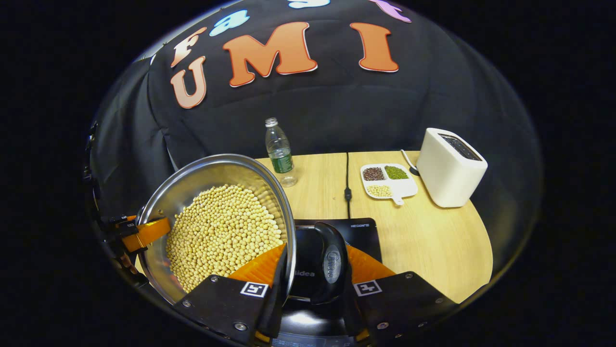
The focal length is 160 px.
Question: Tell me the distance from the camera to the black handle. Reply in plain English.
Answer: 98 millimeters from the camera.

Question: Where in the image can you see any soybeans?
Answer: (223, 231)

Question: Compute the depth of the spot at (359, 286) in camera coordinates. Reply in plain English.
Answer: Maybe 60 millimeters.

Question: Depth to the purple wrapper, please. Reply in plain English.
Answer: I don't see the purple wrapper anywhere in the frame.

